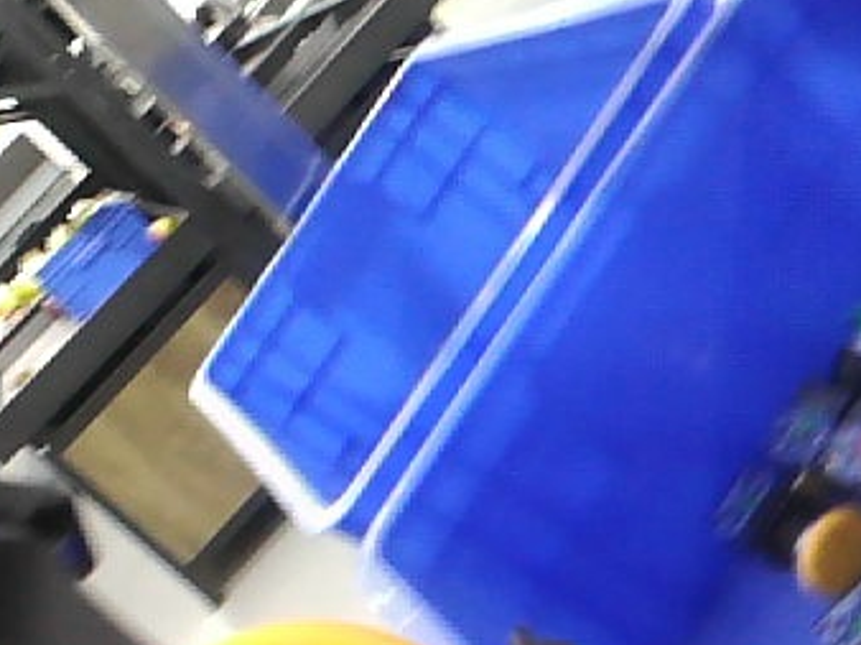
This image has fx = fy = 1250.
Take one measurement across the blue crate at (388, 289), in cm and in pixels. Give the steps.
Physical size ≈ 32.3 cm
Edges: (264, 477), (582, 3)
Apparent size = √((582 − 264)² + (477 − 3)²) = 571 px
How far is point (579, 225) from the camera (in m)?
0.548
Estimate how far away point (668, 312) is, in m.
0.561
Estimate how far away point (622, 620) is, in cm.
58.0
